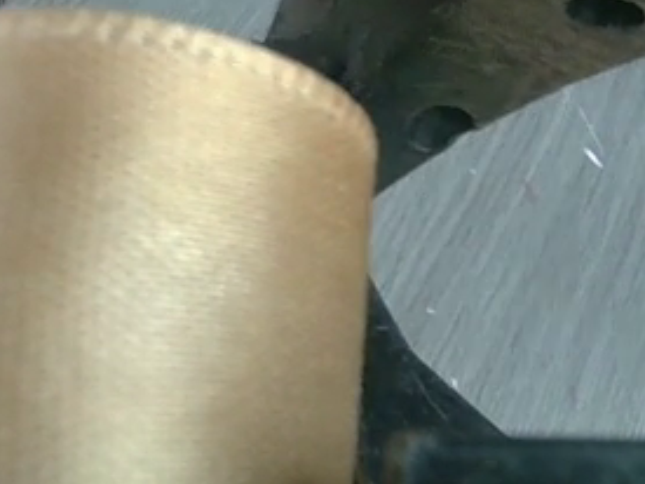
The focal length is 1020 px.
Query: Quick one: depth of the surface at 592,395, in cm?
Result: 33.3 cm.
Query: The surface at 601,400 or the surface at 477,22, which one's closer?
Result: The surface at 477,22.
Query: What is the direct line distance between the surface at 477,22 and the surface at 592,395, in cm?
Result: 25.2 cm.
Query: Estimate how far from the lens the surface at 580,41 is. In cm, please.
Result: 10.3 cm.
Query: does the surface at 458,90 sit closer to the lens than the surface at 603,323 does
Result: Yes.
